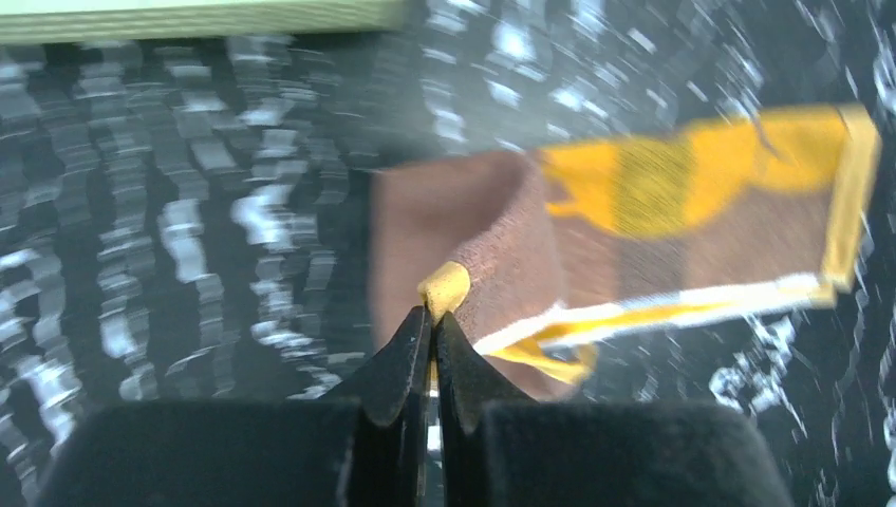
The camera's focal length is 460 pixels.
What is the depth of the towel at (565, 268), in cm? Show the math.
True span ~ 33.5 cm
Endpoints: (371, 298), (862, 223)
Span in pixels = sqrt((862 - 371)**2 + (298 - 223)**2) = 497 px
Distance from the camera = focal length * true span / span in pixels = 460 * 33.5 / 497 = 31.0 cm
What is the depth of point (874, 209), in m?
0.310
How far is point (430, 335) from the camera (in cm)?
11.9
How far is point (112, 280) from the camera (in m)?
0.294
